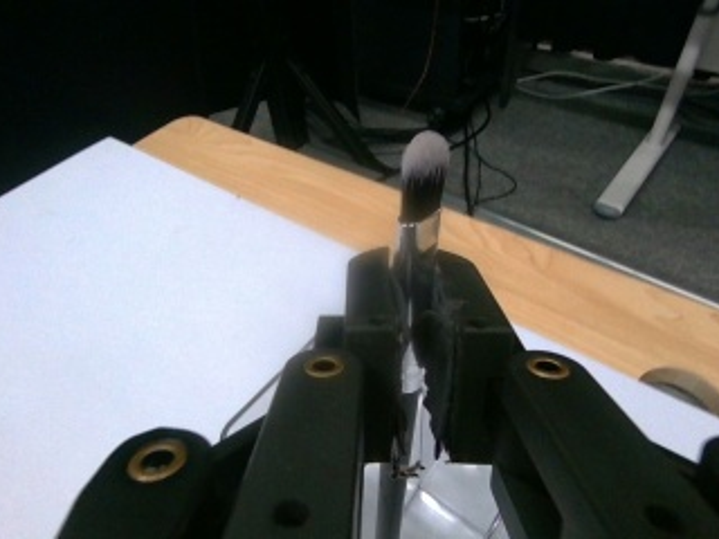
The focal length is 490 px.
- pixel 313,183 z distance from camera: 461 mm
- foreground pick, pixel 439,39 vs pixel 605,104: pixel 439,39
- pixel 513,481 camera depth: 72 mm
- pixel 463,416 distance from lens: 79 mm
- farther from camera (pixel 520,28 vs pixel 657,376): pixel 520,28
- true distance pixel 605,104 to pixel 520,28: 410 mm
